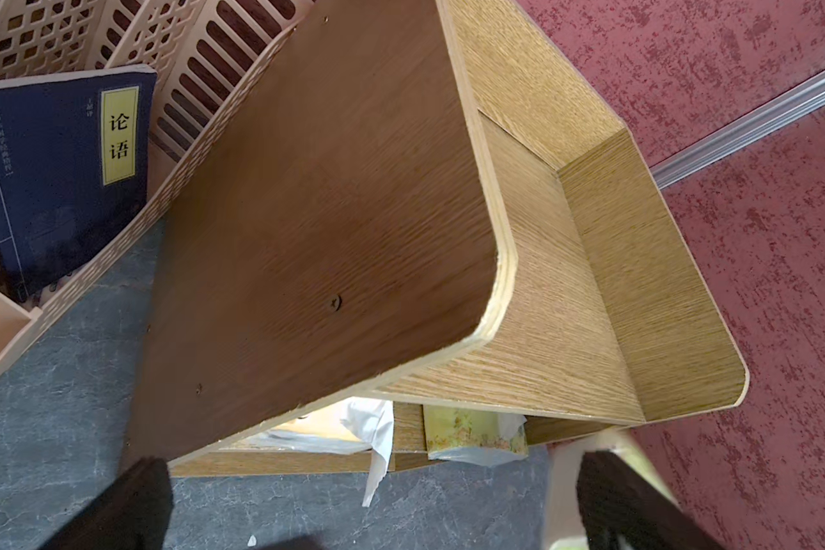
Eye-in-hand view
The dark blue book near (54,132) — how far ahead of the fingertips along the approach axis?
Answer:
25.7 centimeters
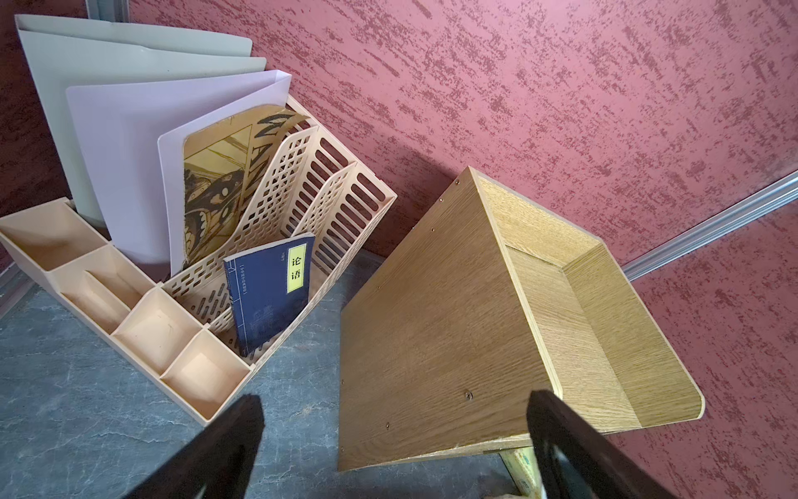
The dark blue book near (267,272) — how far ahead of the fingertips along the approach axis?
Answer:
29.8 centimeters
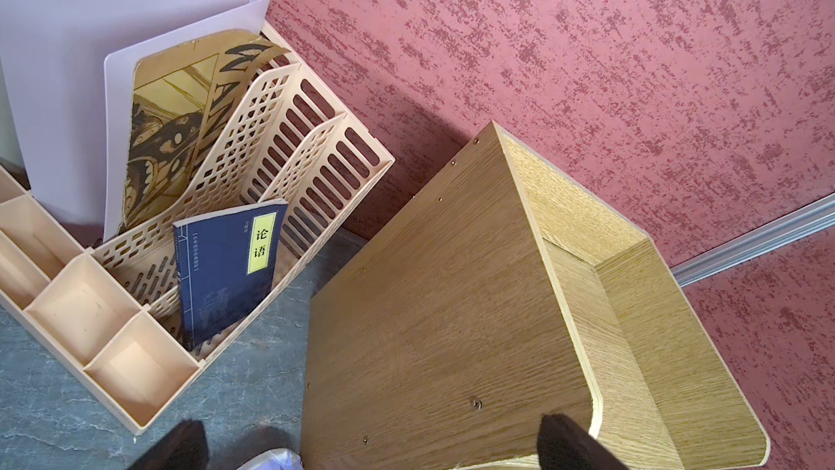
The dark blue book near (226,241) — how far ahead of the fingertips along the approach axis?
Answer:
30.1 centimeters
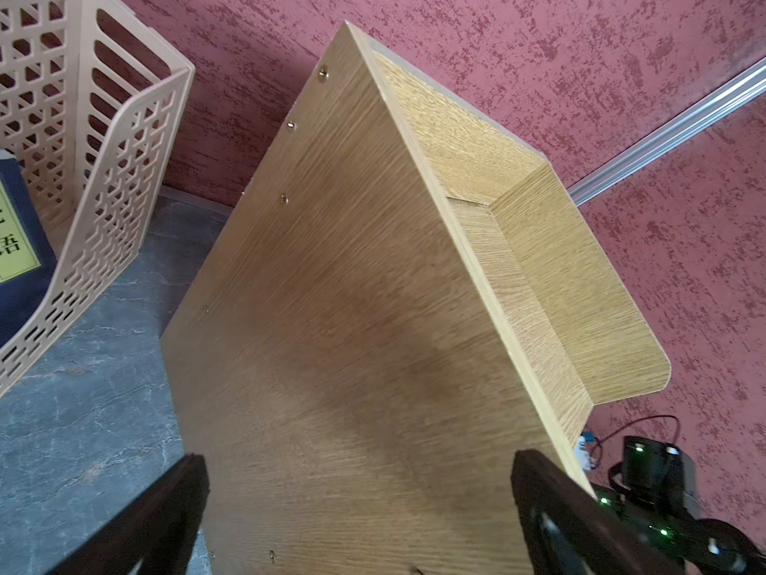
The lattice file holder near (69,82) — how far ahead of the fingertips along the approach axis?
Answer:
25.0 centimeters
